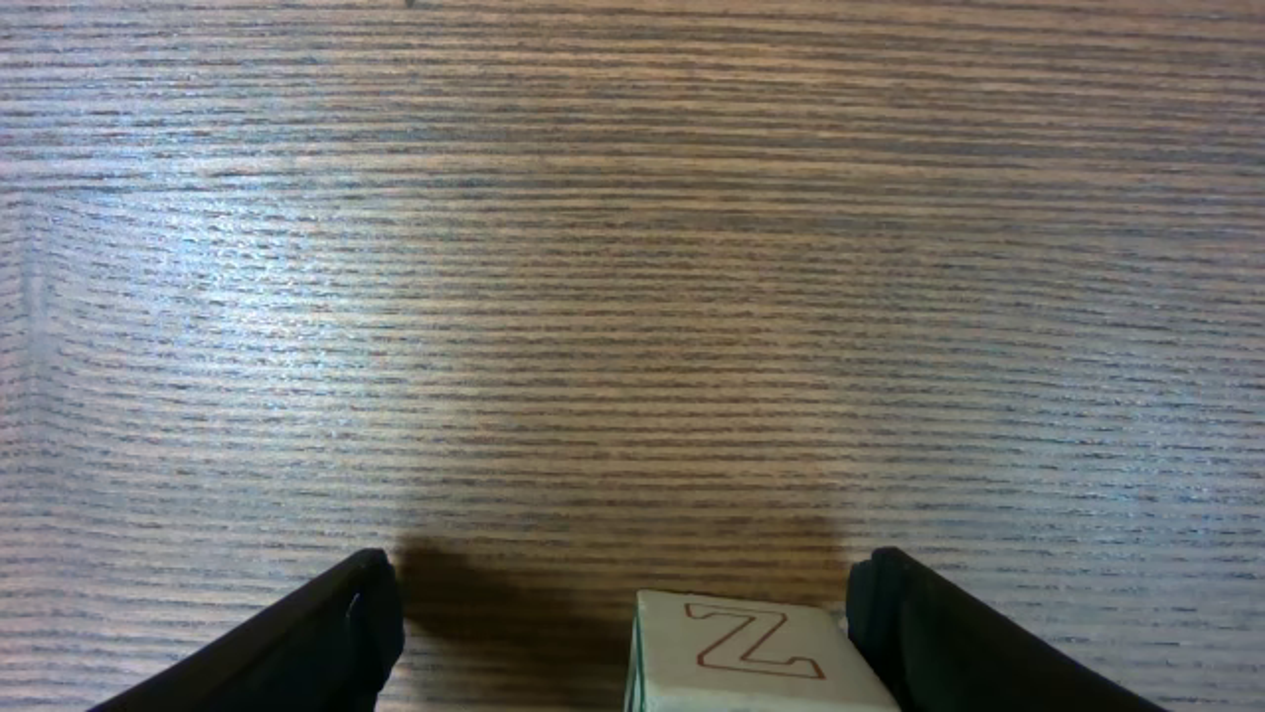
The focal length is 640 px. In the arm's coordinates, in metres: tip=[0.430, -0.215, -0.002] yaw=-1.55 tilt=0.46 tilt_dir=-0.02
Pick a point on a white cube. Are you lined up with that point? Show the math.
White cube: at (732, 655)
Spot straight below the gripper: (628, 584)
Error right in the image ≈ 0.013 m
Error up in the image ≈ -0.004 m
Image right, in the arm's axes = (cos(yaw), sin(yaw)) = (cos(-1.55), sin(-1.55)) = (0.021, -1.000)
Image up, in the arm's axes = (-sin(yaw), cos(yaw)) = (1.000, 0.021)
Move = error right × image right + error up × image up = 0.013 × (0.021, -1.000) + (-0.004) × (1.000, 0.021) = (-0.004, -0.013) m
Goal = tip + move = (0.430, -0.215) + (-0.004, -0.013) = (0.426, -0.228) m
Distance to move = √((-0.004)² + (-0.013)²) = 0.014 m
Lined up (within 0.02 m)? 0.014 < 0.02, so yes
